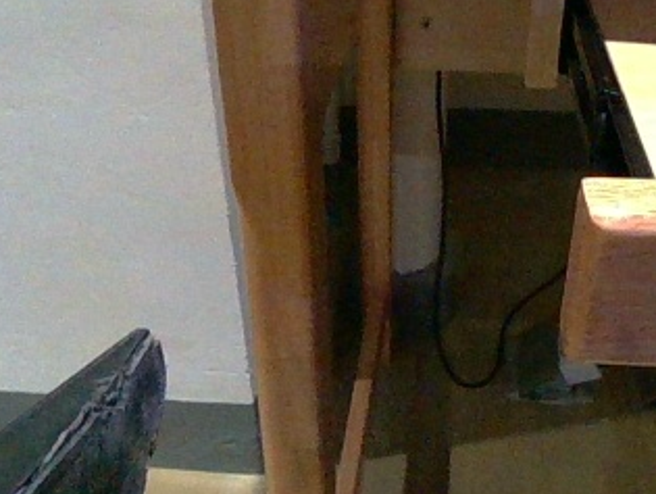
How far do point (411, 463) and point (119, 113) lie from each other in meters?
0.52

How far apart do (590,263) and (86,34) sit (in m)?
0.57

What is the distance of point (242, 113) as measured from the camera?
0.38 m

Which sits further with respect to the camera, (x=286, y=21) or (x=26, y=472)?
(x=286, y=21)

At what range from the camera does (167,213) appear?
0.77 metres

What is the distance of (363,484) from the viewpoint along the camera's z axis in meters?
0.96

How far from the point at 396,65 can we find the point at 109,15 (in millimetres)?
315

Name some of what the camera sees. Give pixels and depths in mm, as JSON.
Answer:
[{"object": "table leg", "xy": [275, 286], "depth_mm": 438}]

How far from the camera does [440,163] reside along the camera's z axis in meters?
0.98

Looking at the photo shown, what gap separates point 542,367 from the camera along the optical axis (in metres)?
1.09

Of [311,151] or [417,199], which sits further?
[417,199]

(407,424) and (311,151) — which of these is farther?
(407,424)

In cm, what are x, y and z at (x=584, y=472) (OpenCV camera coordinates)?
(29.5, 25.9, 94.8)

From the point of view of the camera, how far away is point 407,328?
111.6cm

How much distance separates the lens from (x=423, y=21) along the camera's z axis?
829 millimetres

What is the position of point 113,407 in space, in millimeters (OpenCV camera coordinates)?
(-22, 16, 89)

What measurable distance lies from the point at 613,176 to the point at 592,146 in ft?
0.08

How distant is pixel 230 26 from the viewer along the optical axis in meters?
0.35
